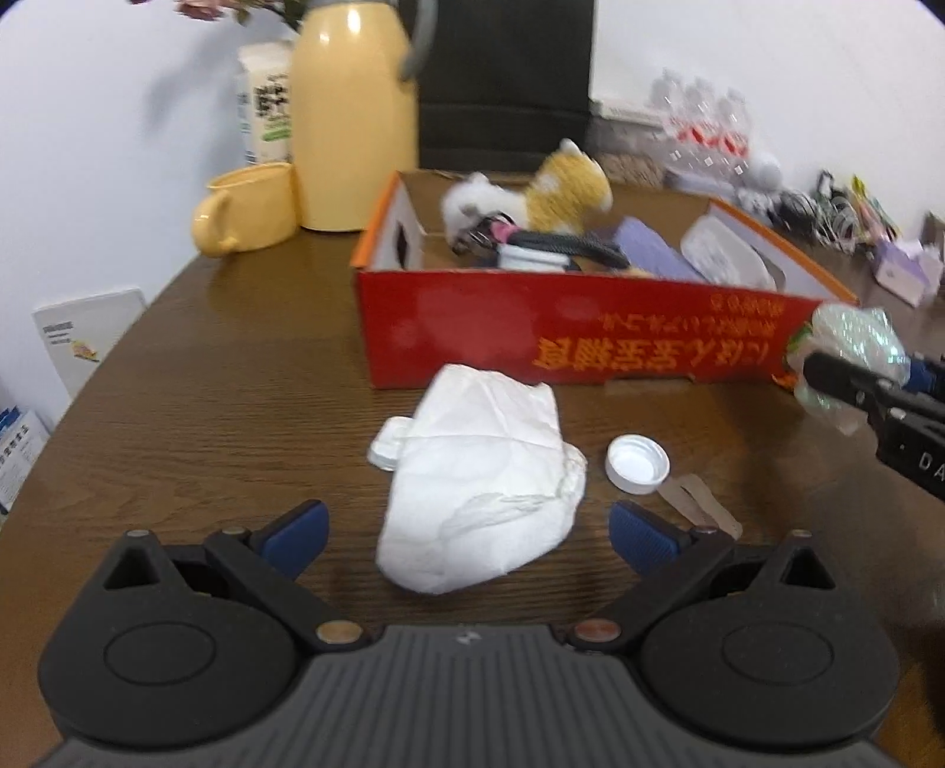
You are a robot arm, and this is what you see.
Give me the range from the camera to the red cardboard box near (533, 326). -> Around 21.1 cm.
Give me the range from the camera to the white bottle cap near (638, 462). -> Around 19.1 cm.
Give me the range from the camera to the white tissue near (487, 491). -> Around 16.7 cm.
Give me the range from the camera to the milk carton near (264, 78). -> Around 36.8 cm.
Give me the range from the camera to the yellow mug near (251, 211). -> Around 37.6 cm.
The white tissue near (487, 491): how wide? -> Around 7.4 cm.
